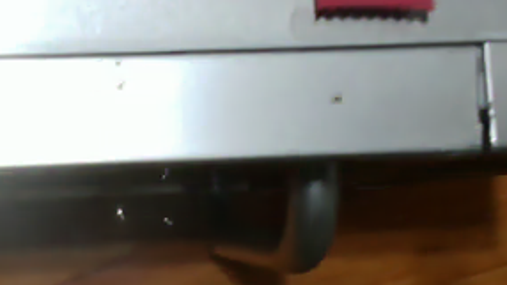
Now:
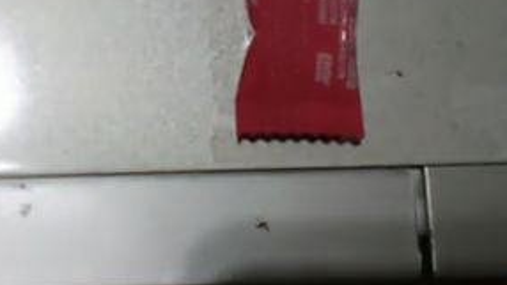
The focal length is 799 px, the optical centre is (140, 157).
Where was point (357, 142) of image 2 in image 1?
[425, 19]
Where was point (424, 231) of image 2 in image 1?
[484, 104]
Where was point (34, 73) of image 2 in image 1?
out of view
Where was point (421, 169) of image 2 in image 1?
[481, 45]
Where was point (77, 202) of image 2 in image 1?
[168, 77]
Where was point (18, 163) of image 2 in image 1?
[114, 41]
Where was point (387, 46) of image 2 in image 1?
out of view
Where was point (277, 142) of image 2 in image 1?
[351, 20]
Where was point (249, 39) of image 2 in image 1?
out of view
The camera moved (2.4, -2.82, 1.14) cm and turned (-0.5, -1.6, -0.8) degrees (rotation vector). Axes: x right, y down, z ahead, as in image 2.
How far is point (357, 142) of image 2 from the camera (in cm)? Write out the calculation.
In image 1: (425, 19)
Lens distortion: small
With the camera's turn undone = (425, 19) rotated by (0.5, 1.6, 0.8) degrees = (453, 15)
Shift in y = 15 - 142 = -127 px
Pixels from centre = 15 - 157 = -142 px
Depth = (focal length · move down - pixels from centre · move ahead) / shift = (799 · (-2.82) - (-142) · 1.14) / (-127) = (-2253.18 - (-161.88)) / (-127) = -2091.3 / (-127) = 16.5 cm
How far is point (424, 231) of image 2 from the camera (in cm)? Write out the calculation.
In image 1: (484, 104)
Lens distortion: small
With the camera's turn undone = (484, 104) rotated by (0.5, 1.6, 0.8) degrees = (512, 101)
Shift in y = 101 - 231 = -130 px
Pixels from centre = 101 - 157 = -56 px
Depth = (focal length · move down - pixels from centre · move ahead) / shift = (799 · (-2.82) - (-56) · 1.14) / (-130) = (-2253.18 - (-63.84)) / (-130) = -2189.34 / (-130) = 16.8 cm
